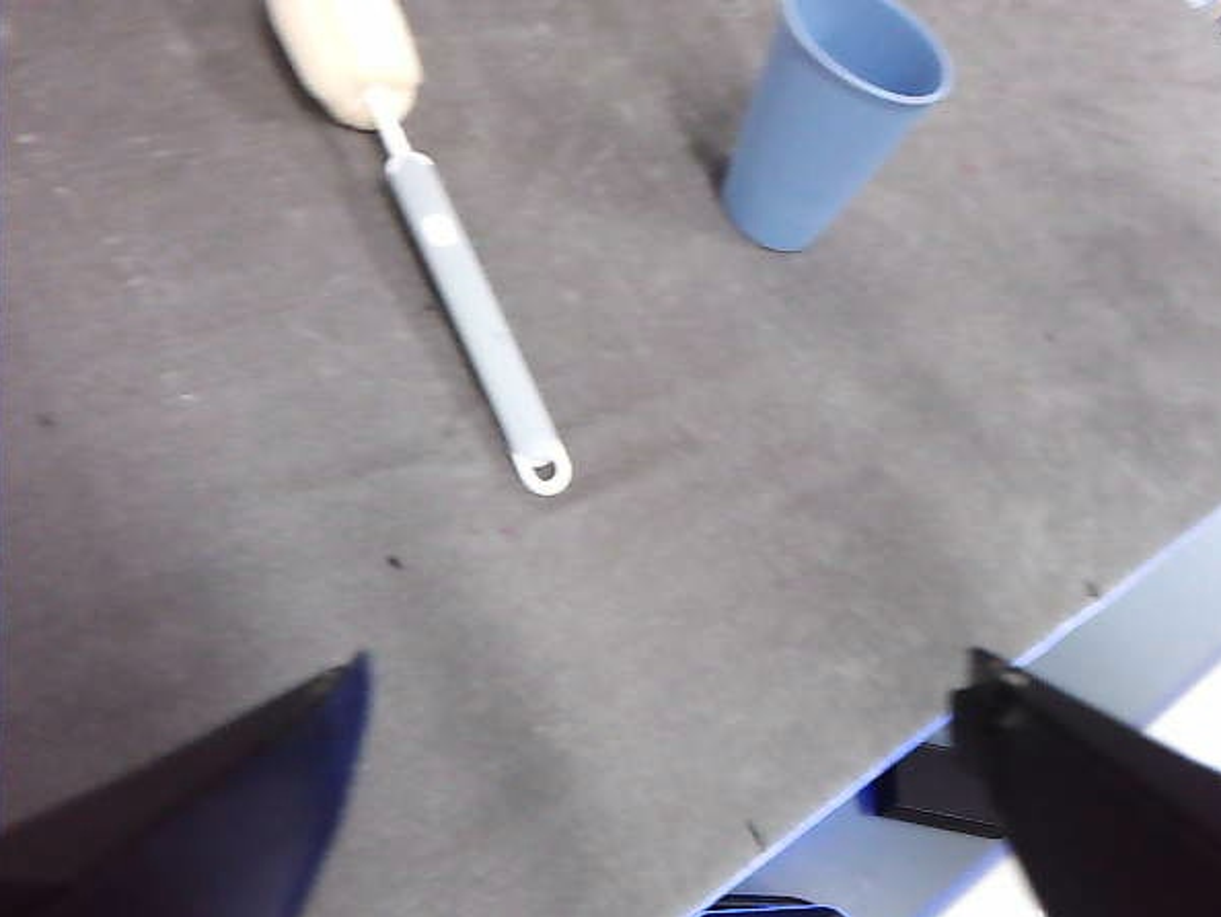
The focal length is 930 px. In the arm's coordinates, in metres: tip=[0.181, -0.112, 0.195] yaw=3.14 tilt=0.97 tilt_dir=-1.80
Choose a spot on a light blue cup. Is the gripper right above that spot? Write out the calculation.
Light blue cup: pixel (806, 153)
Going straight down, the gripper lands at: (476, 911)
Error right in the image ≈ 0.110 m
Error up in the image ≈ 0.323 m
Image right, in the arm's axes = (cos(yaw), sin(yaw)) = (cos(3.14), sin(3.14)) = (-1.000, 0.002)
Image up, in the arm's axes = (-sin(yaw), cos(yaw)) = (-0.002, -1.000)
Move = error right · image right + error up · image up = 0.110 · (-1.000, 0.002) + 0.323 · (-0.002, -1.000) = (-0.111, -0.323) m
Goal = tip + move = (0.181, -0.112) + (-0.111, -0.323) = (0.070, -0.435) m
Distance to move = √((-0.111)² + (-0.323)²) = 0.342 m
Lined up (within 0.02 m)? 0.342 ≥ 0.02, so no
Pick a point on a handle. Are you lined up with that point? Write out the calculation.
Handle: pixel (541, 461)
Going straight down, the gripper lands at: (476, 911)
Error right in the image ≈ 0.006 m
Error up in the image ≈ 0.160 m
Image right, in the arm's axes = (cos(yaw), sin(yaw)) = (cos(3.14), sin(3.14)) = (-1.000, 0.002)
Image up, in the arm's axes = (-sin(yaw), cos(yaw)) = (-0.002, -1.000)
Move = error right · image right + error up · image up = 0.006 · (-1.000, 0.002) + 0.160 · (-0.002, -1.000) = (-0.006, -0.160) m
Goal = tip + move = (0.181, -0.112) + (-0.006, -0.160) = (0.175, -0.272) m
Distance to move = √((-0.006)² + (-0.160)²) = 0.160 m
Lined up (within 0.02 m)? 0.160 ≥ 0.02, so no
